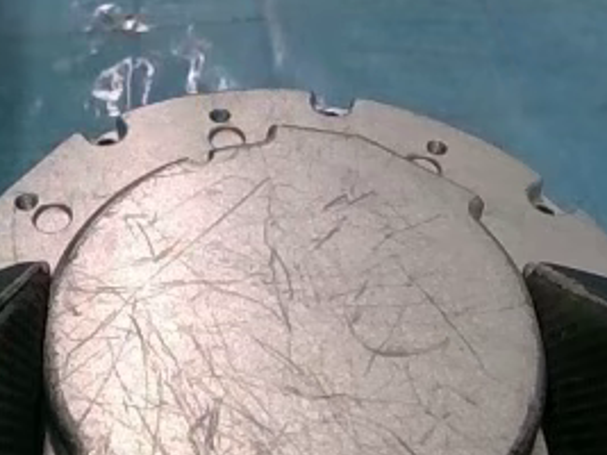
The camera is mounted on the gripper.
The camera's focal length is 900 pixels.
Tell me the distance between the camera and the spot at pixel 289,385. roughly 3.5 inches
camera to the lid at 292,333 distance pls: roughly 3.7 inches
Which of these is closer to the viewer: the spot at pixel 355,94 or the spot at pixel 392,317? the spot at pixel 392,317
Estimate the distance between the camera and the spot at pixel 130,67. roughly 7.9 inches
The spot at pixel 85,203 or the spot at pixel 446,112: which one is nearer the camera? the spot at pixel 85,203
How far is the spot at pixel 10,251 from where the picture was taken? roughly 4.0 inches
